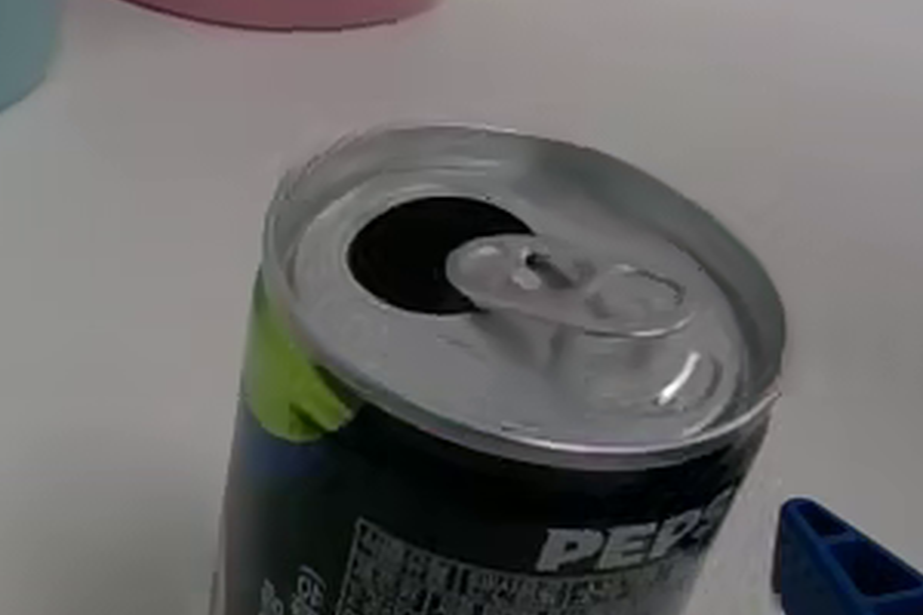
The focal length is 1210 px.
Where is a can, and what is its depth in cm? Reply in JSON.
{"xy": [472, 573], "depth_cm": 10.9}
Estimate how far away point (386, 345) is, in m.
0.109
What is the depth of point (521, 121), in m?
0.365
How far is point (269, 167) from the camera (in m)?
0.324
